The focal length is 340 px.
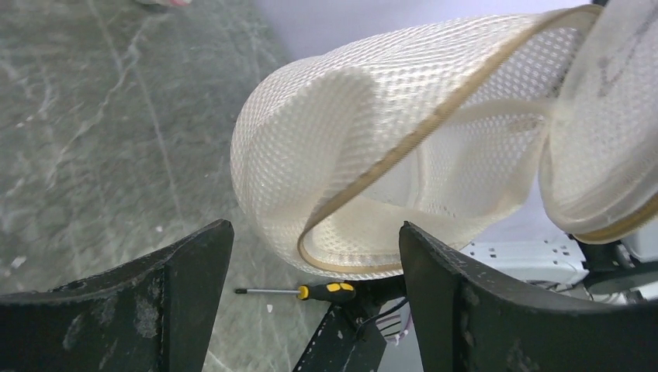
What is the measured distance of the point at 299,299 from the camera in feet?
1.48

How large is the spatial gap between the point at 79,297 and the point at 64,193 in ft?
0.95

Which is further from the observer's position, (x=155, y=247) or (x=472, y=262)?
(x=155, y=247)

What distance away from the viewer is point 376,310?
0.56 metres

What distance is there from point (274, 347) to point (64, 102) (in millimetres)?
339

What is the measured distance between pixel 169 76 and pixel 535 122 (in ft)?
1.42

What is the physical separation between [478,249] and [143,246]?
0.44 metres

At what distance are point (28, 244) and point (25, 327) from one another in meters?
0.28

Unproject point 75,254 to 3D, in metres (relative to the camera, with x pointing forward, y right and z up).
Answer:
(0.278, -0.212, -0.056)

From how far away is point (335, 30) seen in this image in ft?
2.38

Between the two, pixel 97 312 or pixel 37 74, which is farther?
pixel 37 74

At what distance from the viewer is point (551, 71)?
0.527 ft

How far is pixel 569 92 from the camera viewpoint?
160 mm

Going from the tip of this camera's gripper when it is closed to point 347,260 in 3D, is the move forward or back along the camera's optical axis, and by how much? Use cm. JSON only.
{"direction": "forward", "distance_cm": 4.2}

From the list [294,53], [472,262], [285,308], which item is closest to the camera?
[472,262]

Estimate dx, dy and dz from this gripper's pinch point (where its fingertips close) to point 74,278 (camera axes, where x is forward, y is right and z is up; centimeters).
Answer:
(12.0, -20.1, -5.6)

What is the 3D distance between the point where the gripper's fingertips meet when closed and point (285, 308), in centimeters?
31.2

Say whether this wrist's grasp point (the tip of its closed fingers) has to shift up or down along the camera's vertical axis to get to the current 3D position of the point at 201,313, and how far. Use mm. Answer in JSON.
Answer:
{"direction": "down", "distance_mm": 25}

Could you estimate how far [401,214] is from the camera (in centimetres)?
20.1

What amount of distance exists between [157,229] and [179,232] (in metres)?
0.02

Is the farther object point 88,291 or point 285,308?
point 285,308

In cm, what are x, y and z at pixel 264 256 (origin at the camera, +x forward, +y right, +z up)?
(43.7, -8.2, -9.0)

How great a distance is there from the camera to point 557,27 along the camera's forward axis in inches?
5.81

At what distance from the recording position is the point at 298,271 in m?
0.47

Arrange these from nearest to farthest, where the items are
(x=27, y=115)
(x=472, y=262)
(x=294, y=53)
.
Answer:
(x=472, y=262), (x=27, y=115), (x=294, y=53)

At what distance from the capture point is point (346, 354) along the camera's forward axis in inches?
18.52

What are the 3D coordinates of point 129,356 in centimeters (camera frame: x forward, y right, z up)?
(7.3, -4.3, -3.7)
